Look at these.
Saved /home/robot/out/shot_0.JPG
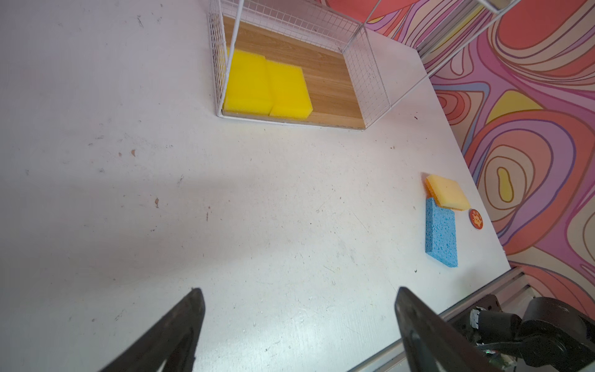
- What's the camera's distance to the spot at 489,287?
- About 47.9 cm
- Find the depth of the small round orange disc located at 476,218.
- About 54.1 cm
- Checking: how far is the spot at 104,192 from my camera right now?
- About 22.4 cm
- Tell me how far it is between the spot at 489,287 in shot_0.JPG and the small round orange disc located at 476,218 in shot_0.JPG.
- About 15.2 cm
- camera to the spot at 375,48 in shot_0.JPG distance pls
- About 61.7 cm
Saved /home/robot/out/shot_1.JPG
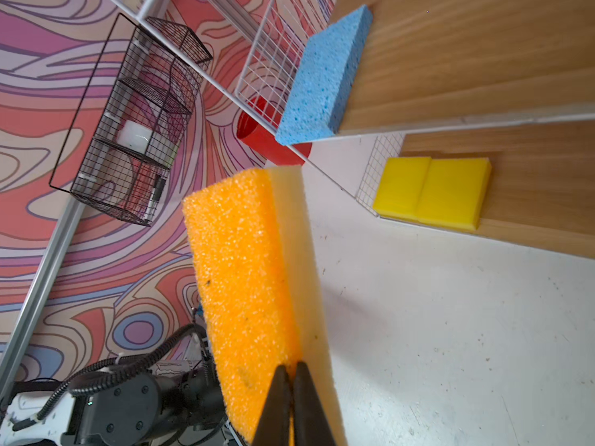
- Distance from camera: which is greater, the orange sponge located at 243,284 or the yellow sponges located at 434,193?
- The yellow sponges
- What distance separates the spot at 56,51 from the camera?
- About 50.1 cm
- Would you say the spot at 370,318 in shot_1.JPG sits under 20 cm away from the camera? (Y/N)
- N
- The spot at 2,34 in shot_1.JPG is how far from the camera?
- About 45.2 cm
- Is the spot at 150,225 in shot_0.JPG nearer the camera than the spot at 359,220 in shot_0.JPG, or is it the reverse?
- The spot at 150,225 in shot_0.JPG
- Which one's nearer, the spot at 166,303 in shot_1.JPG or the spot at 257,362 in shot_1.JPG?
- The spot at 257,362 in shot_1.JPG
